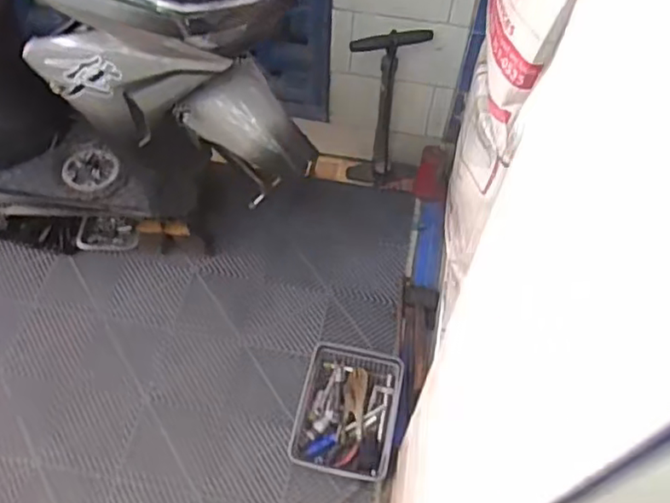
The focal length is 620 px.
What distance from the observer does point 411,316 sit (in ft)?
5.559

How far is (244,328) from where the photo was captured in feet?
5.518

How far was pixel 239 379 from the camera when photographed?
5.261 feet

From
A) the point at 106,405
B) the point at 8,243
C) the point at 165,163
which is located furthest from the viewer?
the point at 8,243

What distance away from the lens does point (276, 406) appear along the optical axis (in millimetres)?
1555

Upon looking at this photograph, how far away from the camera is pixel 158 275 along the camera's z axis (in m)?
1.753

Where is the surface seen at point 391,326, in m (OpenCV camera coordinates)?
(0.153, 0.204, 1.686)

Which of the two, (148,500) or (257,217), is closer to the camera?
(148,500)

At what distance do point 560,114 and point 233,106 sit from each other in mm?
646

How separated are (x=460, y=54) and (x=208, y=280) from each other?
3.054 ft

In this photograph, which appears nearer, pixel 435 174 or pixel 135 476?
pixel 135 476

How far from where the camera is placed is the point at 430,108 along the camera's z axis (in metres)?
1.828

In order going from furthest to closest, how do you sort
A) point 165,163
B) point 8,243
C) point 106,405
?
point 8,243 > point 106,405 > point 165,163

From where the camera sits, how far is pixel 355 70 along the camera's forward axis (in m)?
1.738

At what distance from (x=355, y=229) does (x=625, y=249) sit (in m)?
1.071

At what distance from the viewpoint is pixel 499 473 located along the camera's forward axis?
1144 mm

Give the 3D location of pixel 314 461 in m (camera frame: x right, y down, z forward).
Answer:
(-0.047, 0.490, 1.455)

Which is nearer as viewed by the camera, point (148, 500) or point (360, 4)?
point (148, 500)

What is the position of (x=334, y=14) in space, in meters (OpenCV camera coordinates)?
(-0.001, -0.632, 1.667)

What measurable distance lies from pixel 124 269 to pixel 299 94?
756 mm

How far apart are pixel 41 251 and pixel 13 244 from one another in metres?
0.088

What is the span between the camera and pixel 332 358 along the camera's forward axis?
1570mm

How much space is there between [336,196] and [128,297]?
70.1 cm
